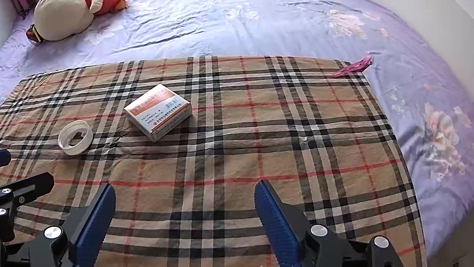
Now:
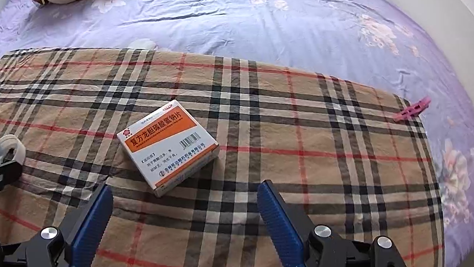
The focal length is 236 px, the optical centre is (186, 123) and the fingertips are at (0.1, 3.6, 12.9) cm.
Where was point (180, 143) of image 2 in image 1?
[166, 105]
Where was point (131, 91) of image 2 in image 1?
[130, 87]
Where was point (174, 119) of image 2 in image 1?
[161, 93]
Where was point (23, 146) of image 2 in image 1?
[54, 132]
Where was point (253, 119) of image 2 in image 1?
[215, 90]
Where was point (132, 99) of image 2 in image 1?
[131, 91]
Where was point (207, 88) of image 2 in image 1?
[182, 77]
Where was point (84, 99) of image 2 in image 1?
[97, 97]
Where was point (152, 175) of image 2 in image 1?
[149, 126]
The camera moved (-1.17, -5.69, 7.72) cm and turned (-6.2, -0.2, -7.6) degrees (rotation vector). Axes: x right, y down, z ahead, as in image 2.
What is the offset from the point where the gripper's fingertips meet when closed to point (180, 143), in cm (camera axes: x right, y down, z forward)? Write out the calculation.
In image 1: (166, 105)
Lens distortion: small
Without the rotation = (166, 105) rotated by (6.2, 0.2, 7.6) degrees = (171, 77)
Disparity in y = 77 − 143 = -66 px
Pixels from centre = 77 − 123 = -46 px
Depth = (focal length × move down − pixels from centre × move ahead) ÷ disparity = (236 × (-5.69) − (-46) × 7.72) ÷ (-66) = (-1342.84 − (-355.12)) ÷ (-66) = -987.72 ÷ (-66) = 15.0 cm
Right of the camera = (x − centre x) × depth ÷ focal length = (180 − 186) × 15.0 ÷ 236 = -0.4 cm
Down from the camera = (y − centre y) × depth ÷ focal length = (143 − 123) × 15.0 ÷ 236 = 1.3 cm
From the fingertips = (right, down, depth) − fingertips = (-0.4, 1.3, 15.0) − (0.1, 3.6, 12.9) = (-0.5, -2.3, 2.1) cm
Between the fingers? no
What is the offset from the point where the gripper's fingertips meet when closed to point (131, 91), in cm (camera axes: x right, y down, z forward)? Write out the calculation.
In image 1: (130, 87)
Lens distortion: small
Without the rotation = (130, 87) rotated by (6.2, 0.2, 7.6) degrees = (137, 53)
Disparity in y = 53 − 91 = -38 px
Pixels from centre = 53 − 123 = -70 px
Depth = (focal length × move down − pixels from centre × move ahead) ÷ disparity = (236 × (-5.69) − (-70) × 7.72) ÷ (-38) = (-1342.84 − (-540.4)) ÷ (-38) = -802.44 ÷ (-38) = 21.1 cm
Right of the camera ≈ -5.1 cm
Down from the camera ≈ -2.9 cm
From the fingertips = (right, down, depth) − fingertips = (-5.1, -2.9, 21.1) − (0.1, 3.6, 12.9) = (-5.2, -6.5, 8.2) cm
Between the fingers? no
